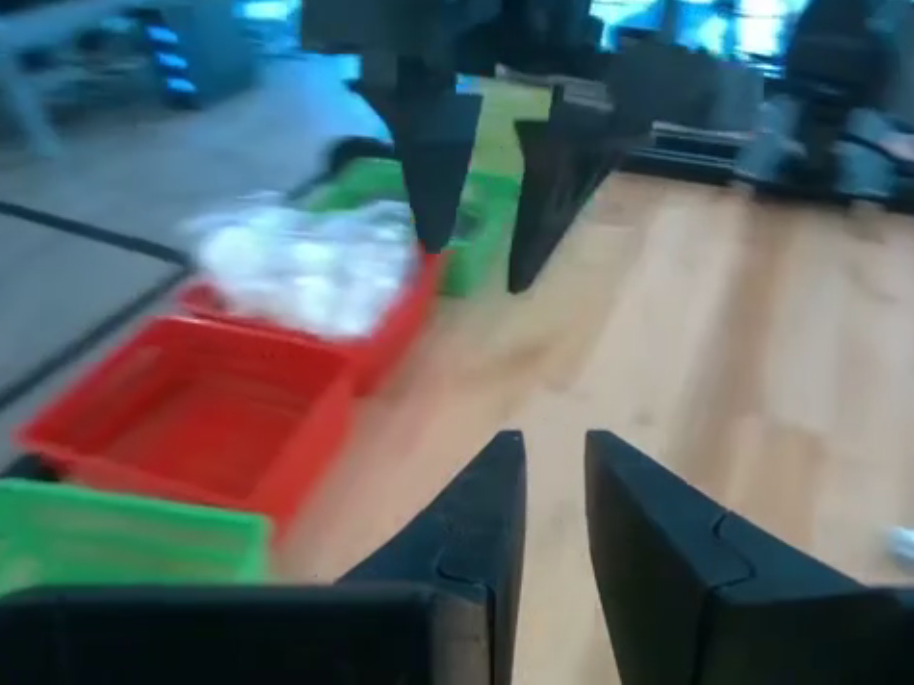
Operator: How far is the green tray at (33, 533) from the end of the gripper fingers, in meters?
Robot: 0.324 m
